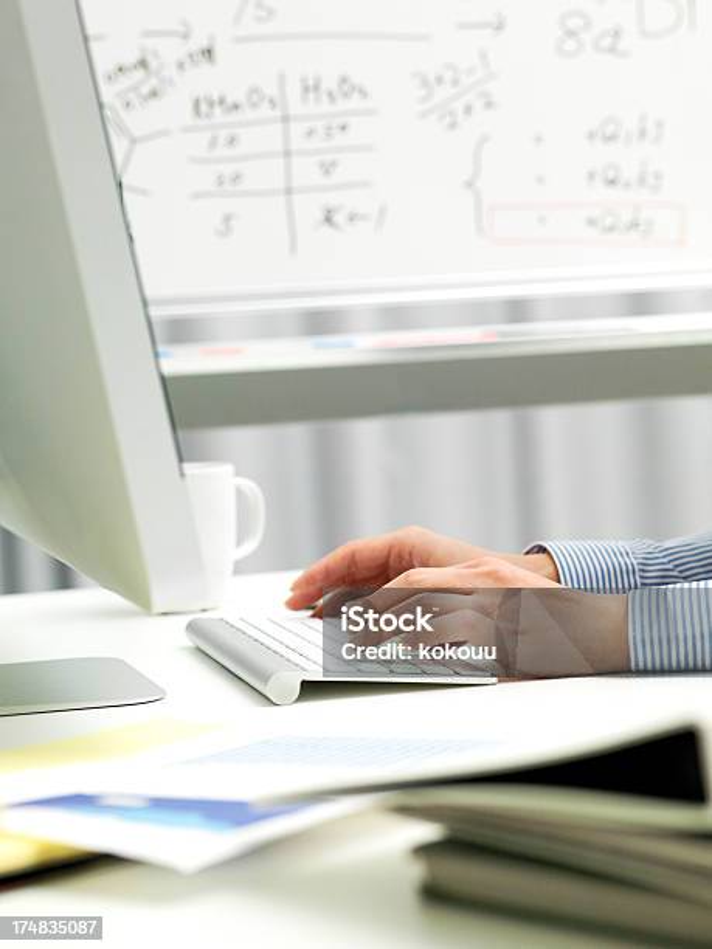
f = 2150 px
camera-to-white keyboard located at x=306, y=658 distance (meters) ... 1.3
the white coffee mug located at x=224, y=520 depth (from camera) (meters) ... 1.6
